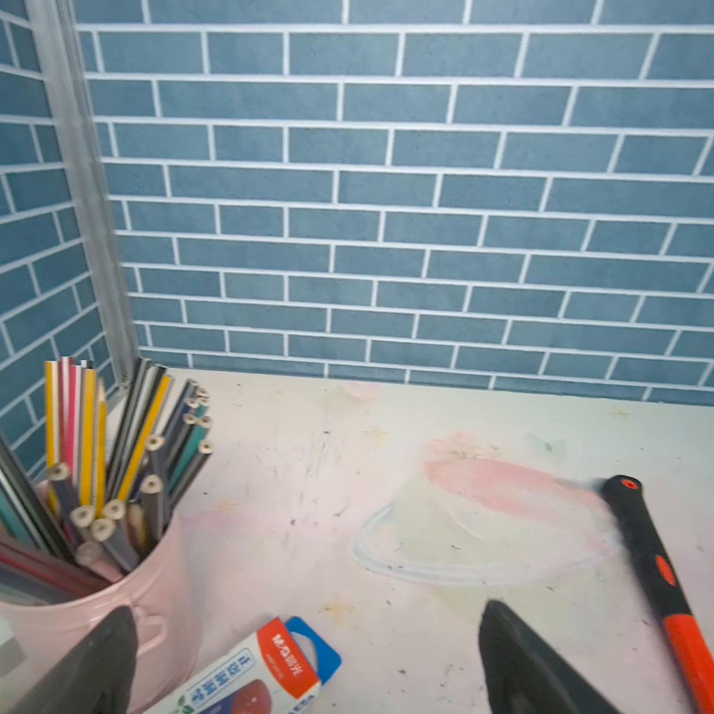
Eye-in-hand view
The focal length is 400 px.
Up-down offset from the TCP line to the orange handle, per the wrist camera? Down by 0.171 metres
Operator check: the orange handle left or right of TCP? Right
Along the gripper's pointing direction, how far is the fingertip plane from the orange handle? 0.100 metres
